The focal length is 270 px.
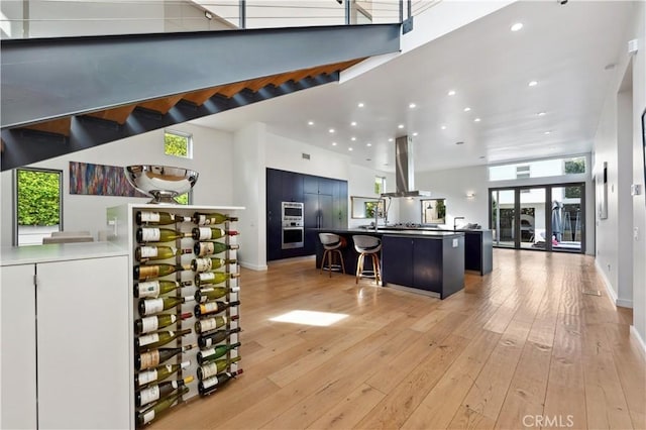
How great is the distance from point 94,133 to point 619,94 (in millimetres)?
5695

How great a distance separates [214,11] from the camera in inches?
157

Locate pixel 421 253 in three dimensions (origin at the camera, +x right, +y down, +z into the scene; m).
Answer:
(1.47, 0.58, 4.00)

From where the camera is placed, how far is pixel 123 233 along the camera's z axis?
5.04 feet

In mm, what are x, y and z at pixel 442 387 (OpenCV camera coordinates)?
(815, 1173, 1824)

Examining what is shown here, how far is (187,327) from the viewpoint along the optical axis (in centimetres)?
177

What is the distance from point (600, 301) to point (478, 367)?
3.02 meters

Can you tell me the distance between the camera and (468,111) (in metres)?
5.14

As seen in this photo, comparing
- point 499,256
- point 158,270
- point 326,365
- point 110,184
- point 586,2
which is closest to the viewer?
point 158,270

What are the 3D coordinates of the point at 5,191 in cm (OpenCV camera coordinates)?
(-477, -36, 402)

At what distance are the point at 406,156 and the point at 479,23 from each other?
3.74 m

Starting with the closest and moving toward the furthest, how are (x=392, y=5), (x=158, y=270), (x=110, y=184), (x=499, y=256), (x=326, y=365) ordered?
(x=158, y=270), (x=326, y=365), (x=392, y=5), (x=110, y=184), (x=499, y=256)

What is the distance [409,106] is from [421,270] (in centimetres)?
296

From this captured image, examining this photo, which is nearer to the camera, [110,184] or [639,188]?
[639,188]

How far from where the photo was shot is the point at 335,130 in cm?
639

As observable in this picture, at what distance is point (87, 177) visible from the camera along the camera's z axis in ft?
15.7

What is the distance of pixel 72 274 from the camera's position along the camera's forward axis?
4.09 ft

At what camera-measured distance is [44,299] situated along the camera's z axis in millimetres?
1181

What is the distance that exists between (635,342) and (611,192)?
8.35 feet

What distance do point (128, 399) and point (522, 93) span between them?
19.5 feet

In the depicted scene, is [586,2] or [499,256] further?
[499,256]

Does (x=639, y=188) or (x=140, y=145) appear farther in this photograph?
(x=140, y=145)

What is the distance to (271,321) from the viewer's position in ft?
9.89
